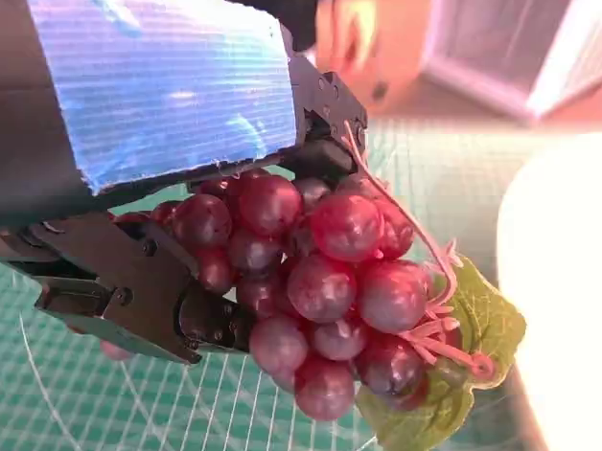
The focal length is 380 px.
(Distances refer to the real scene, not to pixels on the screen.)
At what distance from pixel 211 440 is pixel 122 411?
4.7cm

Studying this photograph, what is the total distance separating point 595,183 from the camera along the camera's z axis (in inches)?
9.23

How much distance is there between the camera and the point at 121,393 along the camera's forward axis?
181mm

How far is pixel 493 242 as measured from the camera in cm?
24.0

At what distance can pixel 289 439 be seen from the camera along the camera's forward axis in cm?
16.3

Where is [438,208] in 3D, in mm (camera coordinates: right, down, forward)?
(96, -12, 264)

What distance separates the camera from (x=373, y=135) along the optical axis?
330 millimetres

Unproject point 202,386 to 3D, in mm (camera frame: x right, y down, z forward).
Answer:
(-48, 78, 181)

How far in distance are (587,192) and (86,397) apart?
30.8cm

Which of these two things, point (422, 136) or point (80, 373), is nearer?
point (80, 373)

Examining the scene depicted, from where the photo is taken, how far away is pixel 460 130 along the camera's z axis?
331mm

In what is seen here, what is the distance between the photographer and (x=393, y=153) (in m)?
0.31

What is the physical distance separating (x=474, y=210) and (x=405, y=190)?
0.05 metres

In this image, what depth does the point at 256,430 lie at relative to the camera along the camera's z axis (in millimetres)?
167

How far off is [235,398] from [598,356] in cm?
17.8

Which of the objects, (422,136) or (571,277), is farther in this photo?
(422,136)

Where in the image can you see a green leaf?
(472,348)

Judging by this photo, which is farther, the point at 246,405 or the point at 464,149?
the point at 464,149
